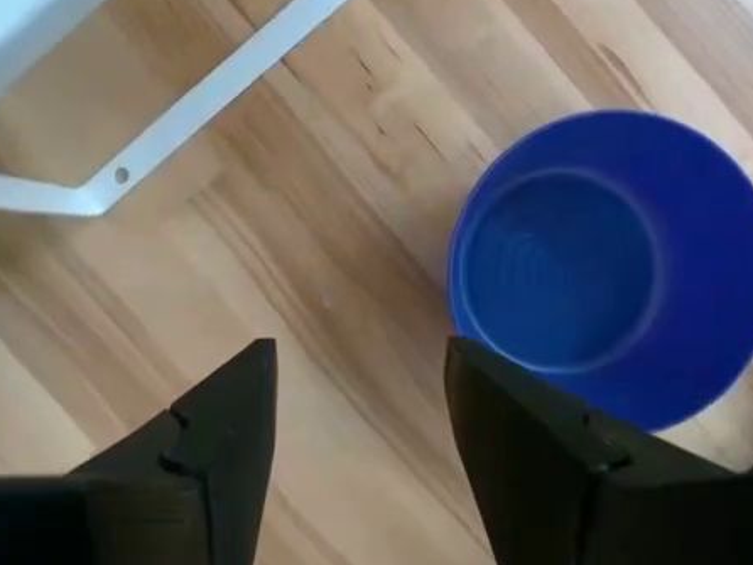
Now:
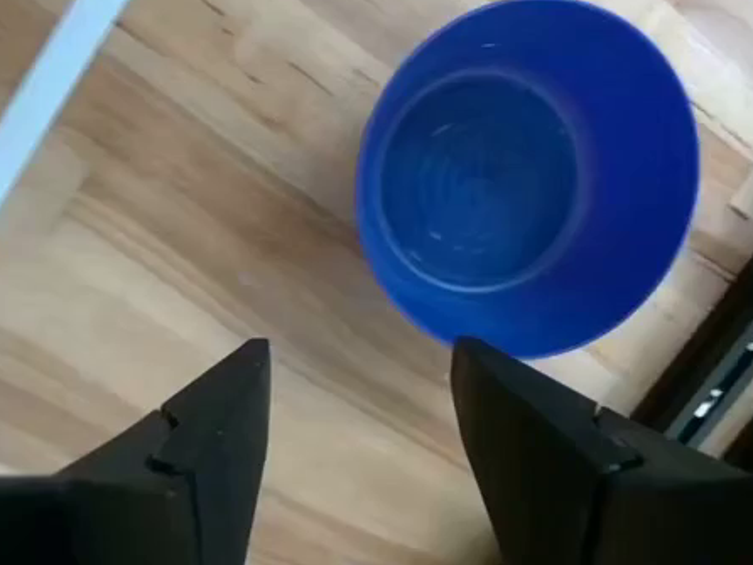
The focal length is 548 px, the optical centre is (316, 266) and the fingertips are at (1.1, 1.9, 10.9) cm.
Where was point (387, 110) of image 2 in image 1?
[490, 181]
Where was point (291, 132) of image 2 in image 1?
[400, 182]
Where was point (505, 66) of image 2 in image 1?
[601, 172]
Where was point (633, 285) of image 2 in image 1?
[694, 391]
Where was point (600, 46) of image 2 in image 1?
[694, 171]
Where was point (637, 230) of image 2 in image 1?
[703, 346]
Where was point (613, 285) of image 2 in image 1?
[673, 389]
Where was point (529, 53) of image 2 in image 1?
[626, 164]
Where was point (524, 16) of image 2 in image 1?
[629, 129]
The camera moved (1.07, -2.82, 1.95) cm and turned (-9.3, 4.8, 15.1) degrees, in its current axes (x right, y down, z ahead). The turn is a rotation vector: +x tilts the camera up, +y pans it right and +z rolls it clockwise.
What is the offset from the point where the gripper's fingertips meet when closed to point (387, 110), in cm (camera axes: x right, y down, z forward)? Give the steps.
In image 1: (490, 181)
Lens distortion: small
With the camera's turn undone = (490, 181) rotated by (9.3, -4.8, -15.1) degrees = (407, 52)
Disparity in y = 52 − 110 = -58 px
Pixels from centre = 52 − 266 = -214 px
Depth = (focal length × move down − pixels from centre × move ahead) ÷ disparity = (548 × (-2.82) − (-214) × 1.95) ÷ (-58) = (-1545.36 − (-417.3)) ÷ (-58) = -1128.06 ÷ (-58) = 19.4 cm
Right of the camera = (x − centre x) × depth ÷ focal length = (387 − 316) × 19.4 ÷ 548 = 2.5 cm
Down from the camera = (y − centre y) × depth ÷ focal length = (110 − 266) × 19.4 ÷ 548 = -5.5 cm
From the fingertips = (right, down, depth) − fingertips = (2.5, -5.5, 19.4) − (1.1, 1.9, 10.9) = (1.4, -7.4, 8.5) cm
Between the fingers? no
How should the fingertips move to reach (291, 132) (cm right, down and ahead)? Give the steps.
In image 1: (400, 182)
Lens distortion: small
With the camera's turn undone = (400, 182) rotated by (9.3, -4.8, -15.1) degrees = (319, 76)
Disparity in y = 76 − 132 = -56 px
Pixels from centre = 76 − 266 = -190 px
Depth = (focal length × move down − pixels from centre × move ahead) ÷ disparity = (548 × (-2.82) − (-190) × 1.95) ÷ (-56) = (-1545.36 − (-370.5)) ÷ (-56) = -1174.86 ÷ (-56) = 21.0 cm
Right of the camera = (x − centre x) × depth ÷ focal length = (291 − 316) × 21.0 ÷ 548 = -1.0 cm
Down from the camera = (y − centre y) × depth ÷ focal length = (132 − 266) × 21.0 ÷ 548 = -5.1 cm
From the fingertips = (right, down, depth) − fingertips = (-1.0, -5.1, 21.0) − (1.1, 1.9, 10.9) = (-2.1, -7.0, 10.1) cm
Between the fingers? no
